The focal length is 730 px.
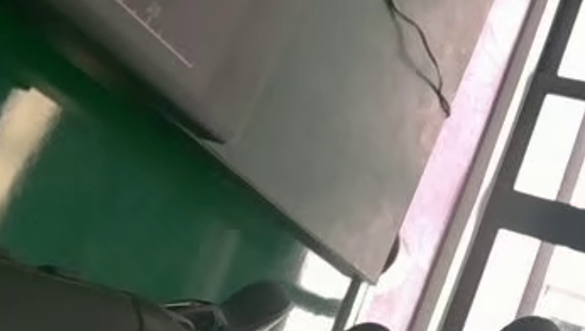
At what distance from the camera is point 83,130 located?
1.331 ft

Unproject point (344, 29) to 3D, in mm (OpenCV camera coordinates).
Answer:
(40, -102, 545)

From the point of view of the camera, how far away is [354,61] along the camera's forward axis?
56.9 centimetres

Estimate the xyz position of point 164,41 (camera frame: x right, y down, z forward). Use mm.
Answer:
(-60, -60, 358)

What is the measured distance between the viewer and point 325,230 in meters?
0.601

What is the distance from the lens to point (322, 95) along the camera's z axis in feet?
1.790

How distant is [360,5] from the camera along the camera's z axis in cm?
55.6

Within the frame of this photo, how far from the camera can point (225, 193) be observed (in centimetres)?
51.1

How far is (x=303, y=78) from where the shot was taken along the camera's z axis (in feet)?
1.709

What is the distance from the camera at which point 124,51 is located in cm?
34.5

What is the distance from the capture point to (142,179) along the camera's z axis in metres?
0.448

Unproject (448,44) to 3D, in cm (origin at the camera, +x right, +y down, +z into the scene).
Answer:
(15.5, -11.9, 70.3)
